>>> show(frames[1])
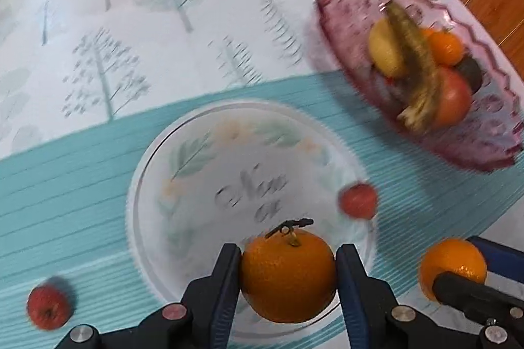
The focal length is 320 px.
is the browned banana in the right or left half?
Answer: Right
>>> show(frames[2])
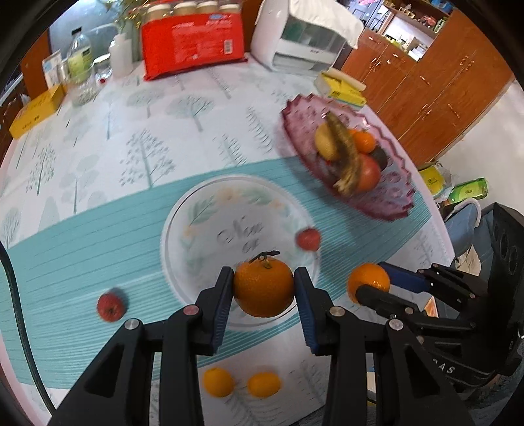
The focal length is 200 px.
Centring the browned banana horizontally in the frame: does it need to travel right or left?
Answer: Left
